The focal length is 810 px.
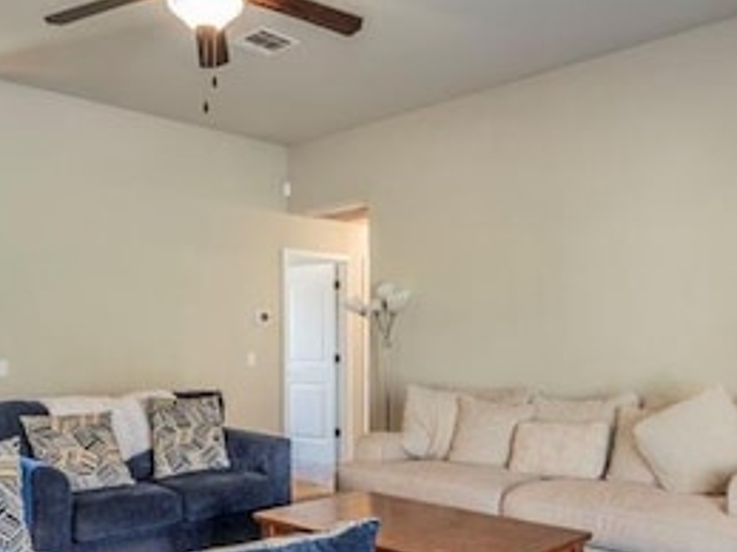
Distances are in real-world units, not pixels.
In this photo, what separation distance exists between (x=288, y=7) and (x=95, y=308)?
317 centimetres

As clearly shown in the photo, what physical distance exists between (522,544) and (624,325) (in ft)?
7.44

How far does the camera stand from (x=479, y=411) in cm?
488

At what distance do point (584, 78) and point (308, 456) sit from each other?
4.00 meters

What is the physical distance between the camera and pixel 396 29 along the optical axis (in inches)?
177

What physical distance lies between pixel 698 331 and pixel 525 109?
1.82 metres

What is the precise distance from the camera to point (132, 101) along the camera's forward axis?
18.6ft

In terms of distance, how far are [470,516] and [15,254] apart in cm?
346

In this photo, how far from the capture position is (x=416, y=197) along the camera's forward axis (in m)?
6.01

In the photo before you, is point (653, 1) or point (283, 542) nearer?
point (283, 542)

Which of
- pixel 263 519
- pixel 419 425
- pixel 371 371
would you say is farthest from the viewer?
pixel 371 371

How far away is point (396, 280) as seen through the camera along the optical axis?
6084mm

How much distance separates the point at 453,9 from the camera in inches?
167

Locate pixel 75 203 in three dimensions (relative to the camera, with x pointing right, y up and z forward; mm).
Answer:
(-2010, 482, 5484)

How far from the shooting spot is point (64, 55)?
4.75 m

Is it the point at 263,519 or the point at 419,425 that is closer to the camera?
the point at 263,519

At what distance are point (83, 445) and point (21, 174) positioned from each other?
6.74 ft

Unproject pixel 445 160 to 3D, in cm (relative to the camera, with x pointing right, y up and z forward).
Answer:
(54, 80, 584)

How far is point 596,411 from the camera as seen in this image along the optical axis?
4.52 metres

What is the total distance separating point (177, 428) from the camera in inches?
179

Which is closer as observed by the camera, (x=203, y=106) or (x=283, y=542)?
(x=283, y=542)

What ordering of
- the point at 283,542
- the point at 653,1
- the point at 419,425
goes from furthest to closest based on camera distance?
1. the point at 419,425
2. the point at 653,1
3. the point at 283,542

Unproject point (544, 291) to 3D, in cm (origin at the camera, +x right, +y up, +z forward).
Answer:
(112, -12, 520)
